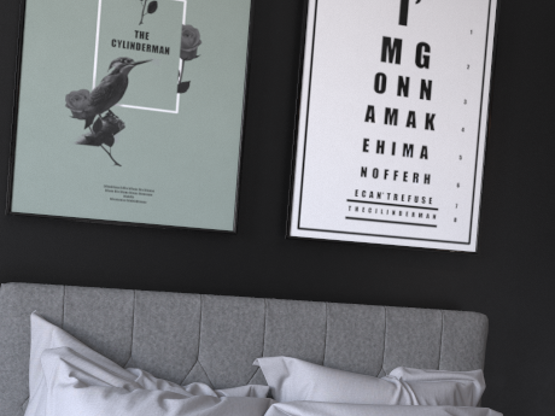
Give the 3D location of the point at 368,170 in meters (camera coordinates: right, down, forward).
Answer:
(0.34, -0.14, 4.05)

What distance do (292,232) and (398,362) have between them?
62cm

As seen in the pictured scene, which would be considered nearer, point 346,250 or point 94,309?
point 94,309

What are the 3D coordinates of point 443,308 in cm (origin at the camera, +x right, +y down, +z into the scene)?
(65, 39, 417)

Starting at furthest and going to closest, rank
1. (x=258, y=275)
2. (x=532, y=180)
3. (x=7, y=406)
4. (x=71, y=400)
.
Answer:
(x=532, y=180)
(x=258, y=275)
(x=7, y=406)
(x=71, y=400)

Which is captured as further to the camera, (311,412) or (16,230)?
(16,230)

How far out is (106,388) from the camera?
3.33 meters

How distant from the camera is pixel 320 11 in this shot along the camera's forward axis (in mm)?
4011

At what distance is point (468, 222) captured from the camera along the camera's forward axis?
4.15 m

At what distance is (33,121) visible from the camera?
3.75 meters

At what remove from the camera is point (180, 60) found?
3878 mm

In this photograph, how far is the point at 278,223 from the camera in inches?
158

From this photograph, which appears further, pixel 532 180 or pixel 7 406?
pixel 532 180

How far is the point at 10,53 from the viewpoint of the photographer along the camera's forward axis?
3.78 m

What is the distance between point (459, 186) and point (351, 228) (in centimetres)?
47

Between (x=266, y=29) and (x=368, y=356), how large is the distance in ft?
4.13

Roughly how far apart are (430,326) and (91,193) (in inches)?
52.0

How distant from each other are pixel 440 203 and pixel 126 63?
1.28 m

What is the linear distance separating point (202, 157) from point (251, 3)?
584 mm

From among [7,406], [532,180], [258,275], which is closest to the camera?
[7,406]

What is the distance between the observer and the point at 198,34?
12.8 feet

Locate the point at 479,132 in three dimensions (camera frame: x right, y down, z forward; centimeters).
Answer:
(79, -30, 417)

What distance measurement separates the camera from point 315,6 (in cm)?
400
